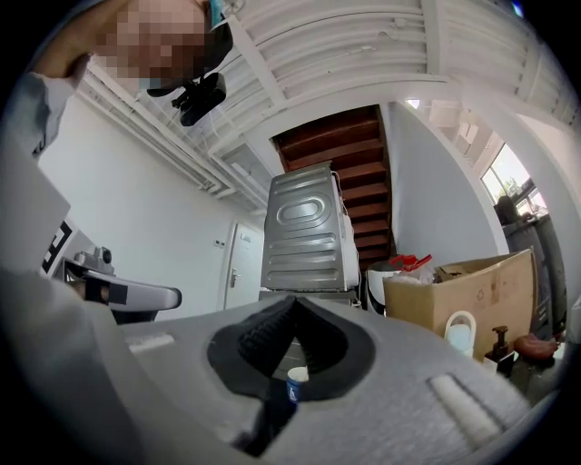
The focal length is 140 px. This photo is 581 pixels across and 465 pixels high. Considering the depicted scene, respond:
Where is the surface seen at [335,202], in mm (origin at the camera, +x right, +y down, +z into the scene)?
(238, -150, 772)

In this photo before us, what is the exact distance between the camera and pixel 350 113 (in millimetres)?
1261

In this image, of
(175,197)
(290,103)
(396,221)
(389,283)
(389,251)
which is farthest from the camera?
(389,251)

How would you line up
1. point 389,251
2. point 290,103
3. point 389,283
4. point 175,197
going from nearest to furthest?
1. point 389,283
2. point 290,103
3. point 175,197
4. point 389,251

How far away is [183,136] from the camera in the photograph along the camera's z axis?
1.390m

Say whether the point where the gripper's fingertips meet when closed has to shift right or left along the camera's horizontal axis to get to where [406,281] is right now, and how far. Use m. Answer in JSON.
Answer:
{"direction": "right", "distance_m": 0.468}

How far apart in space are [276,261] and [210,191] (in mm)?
1930

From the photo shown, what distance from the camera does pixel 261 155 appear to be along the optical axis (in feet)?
5.246

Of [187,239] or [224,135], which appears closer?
[224,135]

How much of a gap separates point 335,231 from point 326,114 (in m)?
1.227

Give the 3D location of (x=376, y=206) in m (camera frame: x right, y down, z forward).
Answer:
(1.143, -0.310, 1.742)

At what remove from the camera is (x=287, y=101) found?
39.67 inches

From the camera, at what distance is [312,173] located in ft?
3.006

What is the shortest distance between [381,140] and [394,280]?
151.4 cm

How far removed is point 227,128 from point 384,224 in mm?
2522

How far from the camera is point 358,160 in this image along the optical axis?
148.0 centimetres

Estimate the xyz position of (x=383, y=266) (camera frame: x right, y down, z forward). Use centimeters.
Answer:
(81.4, 34.6, 110.4)

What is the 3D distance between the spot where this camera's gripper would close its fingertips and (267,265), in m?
0.720

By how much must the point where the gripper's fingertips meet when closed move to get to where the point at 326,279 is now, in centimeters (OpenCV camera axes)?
(16.3, 19.4, 53.2)

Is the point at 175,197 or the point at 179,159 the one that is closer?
the point at 179,159

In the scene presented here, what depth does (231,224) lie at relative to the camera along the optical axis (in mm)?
2436

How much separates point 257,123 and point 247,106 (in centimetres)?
31.6

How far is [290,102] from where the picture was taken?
3.336ft

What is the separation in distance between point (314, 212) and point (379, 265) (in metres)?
0.900

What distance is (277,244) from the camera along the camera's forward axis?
0.818 meters

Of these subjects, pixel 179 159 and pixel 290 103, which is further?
pixel 179 159

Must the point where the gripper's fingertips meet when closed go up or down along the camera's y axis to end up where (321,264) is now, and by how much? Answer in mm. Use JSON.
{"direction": "down", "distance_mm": 129}
